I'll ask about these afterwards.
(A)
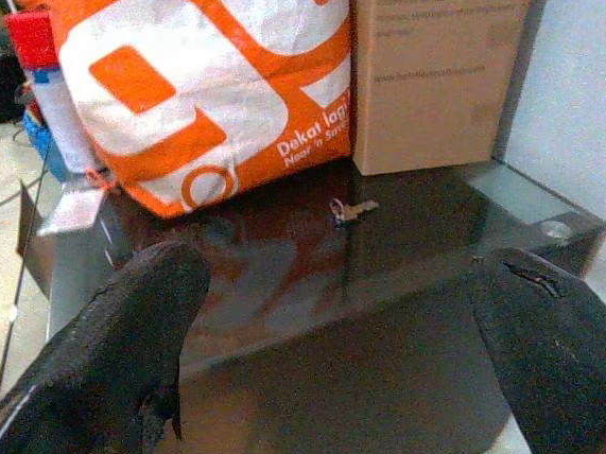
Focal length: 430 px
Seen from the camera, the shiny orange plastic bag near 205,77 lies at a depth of 42 centimeters.
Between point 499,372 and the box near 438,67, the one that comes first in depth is point 499,372.
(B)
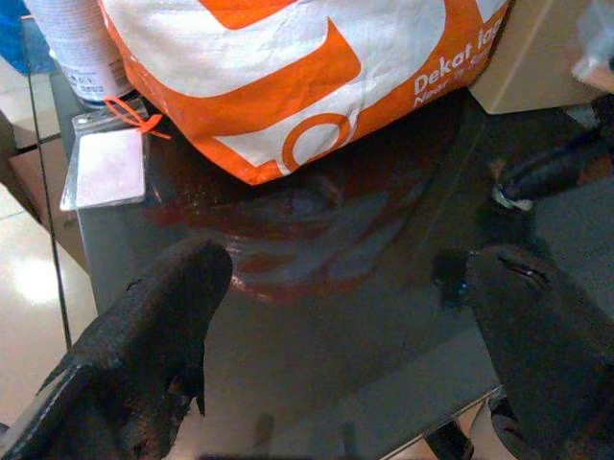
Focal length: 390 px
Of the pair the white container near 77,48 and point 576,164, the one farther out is the white container near 77,48.
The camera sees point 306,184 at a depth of 33 centimeters.
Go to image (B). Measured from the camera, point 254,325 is 26 centimeters away.
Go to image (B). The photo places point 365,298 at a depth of 27 centimeters.
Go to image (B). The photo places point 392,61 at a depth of 28 centimeters.
